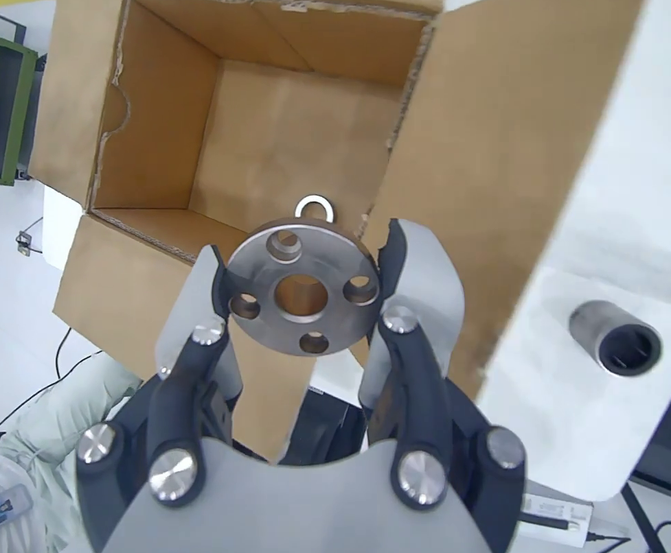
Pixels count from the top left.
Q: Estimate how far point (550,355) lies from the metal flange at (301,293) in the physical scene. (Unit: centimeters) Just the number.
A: 35.0
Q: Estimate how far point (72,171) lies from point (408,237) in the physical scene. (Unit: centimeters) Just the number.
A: 39.7
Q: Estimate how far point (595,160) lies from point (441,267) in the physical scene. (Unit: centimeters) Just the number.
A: 33.4
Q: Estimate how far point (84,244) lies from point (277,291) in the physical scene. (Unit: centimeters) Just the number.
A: 32.7
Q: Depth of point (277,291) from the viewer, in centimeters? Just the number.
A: 12.0
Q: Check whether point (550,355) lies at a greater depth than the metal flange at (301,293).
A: yes
